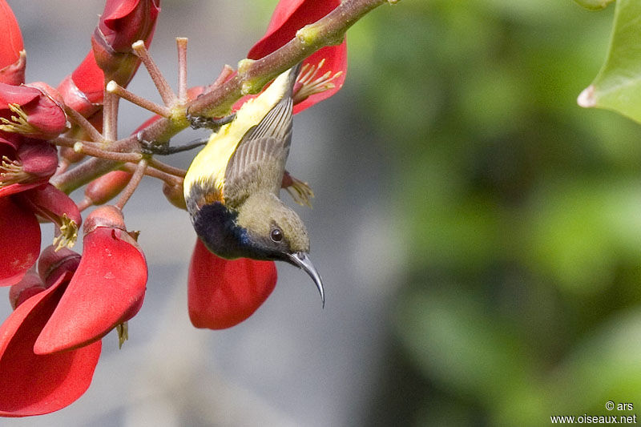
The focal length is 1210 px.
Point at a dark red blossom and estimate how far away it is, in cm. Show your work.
Location: (98, 286)
Opposite edges: (66, 350), (122, 214)
Size in pixels = √((122 - 66)² + (350 - 214)²) = 147 px
Real size ≈ 4.5 cm
Distance from the camera = focal length · real size / size in pixels = 1210 · 4.5 / 147 = 37.0 cm
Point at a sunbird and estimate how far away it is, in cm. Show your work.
Location: (251, 184)
Opposite edges: (248, 256), (251, 100)
Size in pixels = √((251 - 248)² + (256 - 100)²) = 156 px
Real size ≈ 6.0 cm
Distance from the camera = focal length · real size / size in pixels = 1210 · 6.0 / 156 = 46.5 cm
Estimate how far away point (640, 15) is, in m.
0.314
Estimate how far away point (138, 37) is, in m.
0.414
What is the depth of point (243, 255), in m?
0.447
